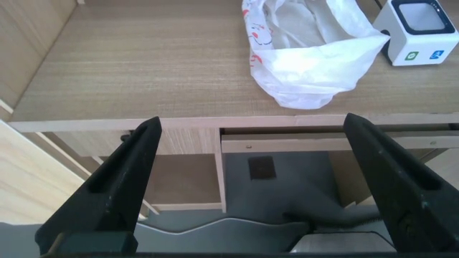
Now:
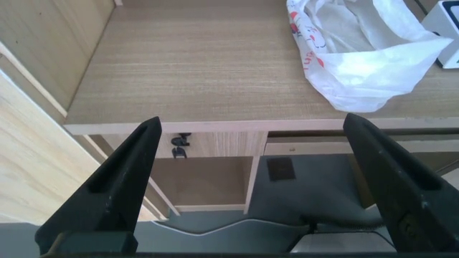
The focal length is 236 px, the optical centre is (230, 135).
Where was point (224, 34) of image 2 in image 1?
[181, 33]
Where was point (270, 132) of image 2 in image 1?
[221, 129]
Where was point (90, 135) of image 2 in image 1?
[43, 133]
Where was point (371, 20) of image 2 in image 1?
[326, 18]
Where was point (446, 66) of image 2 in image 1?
[395, 63]
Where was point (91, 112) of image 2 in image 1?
[38, 109]
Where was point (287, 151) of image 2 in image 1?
[244, 148]
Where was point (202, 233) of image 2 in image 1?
[181, 232]
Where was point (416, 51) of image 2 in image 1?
[353, 48]
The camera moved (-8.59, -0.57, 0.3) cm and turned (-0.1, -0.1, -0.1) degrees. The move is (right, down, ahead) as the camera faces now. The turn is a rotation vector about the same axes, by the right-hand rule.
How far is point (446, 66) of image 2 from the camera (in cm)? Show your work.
In image 1: (395, 63)
Lens distortion: small
With the camera's turn undone = (395, 63) rotated by (0.1, 0.1, 0.1) degrees = (396, 63)
Shift in x = 396 - 446 = -50 px
Pixels from centre = 396 - 230 = 166 px
Depth = (focal length * move right - pixels from centre * move ahead) / shift = (236 * (-8.59) - 166 * 0.3) / (-50) = (-2027.24 - 49.8) / (-50) = -2077.04 / (-50) = 41.5 cm
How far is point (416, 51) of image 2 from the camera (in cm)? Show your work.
In image 1: (353, 48)
Lens distortion: small
With the camera's turn undone = (353, 48) rotated by (0.1, 0.1, 0.1) degrees = (354, 48)
Shift in x = 354 - 416 = -62 px
Pixels from centre = 354 - 230 = 124 px
Depth = (focal length * move right - pixels from centre * move ahead) / shift = (236 * (-8.59) - 124 * 0.3) / (-62) = (-2027.24 - 37.2) / (-62) = -2064.44 / (-62) = 33.3 cm
